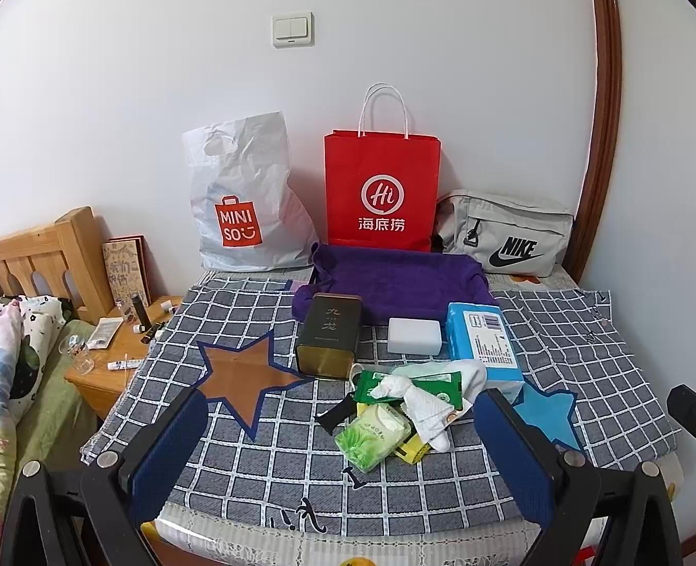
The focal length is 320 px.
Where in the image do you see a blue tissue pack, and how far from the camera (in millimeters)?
[484, 347], 405 millimeters

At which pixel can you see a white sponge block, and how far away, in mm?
(413,336), 464 mm

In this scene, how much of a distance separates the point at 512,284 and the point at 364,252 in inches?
13.51

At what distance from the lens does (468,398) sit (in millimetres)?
361

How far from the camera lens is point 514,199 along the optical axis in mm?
656

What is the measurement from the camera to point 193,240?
80.5 cm

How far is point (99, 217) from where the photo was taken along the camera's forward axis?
751 mm

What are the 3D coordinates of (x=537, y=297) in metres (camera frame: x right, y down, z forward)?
(0.415, 0.027, 0.610)

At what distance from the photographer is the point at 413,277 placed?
25.47 inches

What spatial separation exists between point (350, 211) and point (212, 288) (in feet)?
1.050

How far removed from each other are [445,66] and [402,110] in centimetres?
15.4

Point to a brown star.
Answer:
(248,380)

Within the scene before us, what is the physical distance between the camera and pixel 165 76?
56.6 centimetres

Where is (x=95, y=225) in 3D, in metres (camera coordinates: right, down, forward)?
(-0.767, -0.190, 0.736)

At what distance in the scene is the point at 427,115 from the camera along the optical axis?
64.1cm

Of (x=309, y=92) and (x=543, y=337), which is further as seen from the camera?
(x=309, y=92)

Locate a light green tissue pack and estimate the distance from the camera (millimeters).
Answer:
[373, 434], 320 millimeters

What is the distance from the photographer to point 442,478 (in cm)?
30.4

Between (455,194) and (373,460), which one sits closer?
(373,460)

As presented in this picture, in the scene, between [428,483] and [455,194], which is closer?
[428,483]

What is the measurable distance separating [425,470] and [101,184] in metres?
1.039

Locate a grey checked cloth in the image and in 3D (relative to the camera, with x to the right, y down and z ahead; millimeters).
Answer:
(269, 458), at (-90, 202, 322)

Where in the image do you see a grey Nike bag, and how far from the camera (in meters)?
[507,235], 0.636 meters
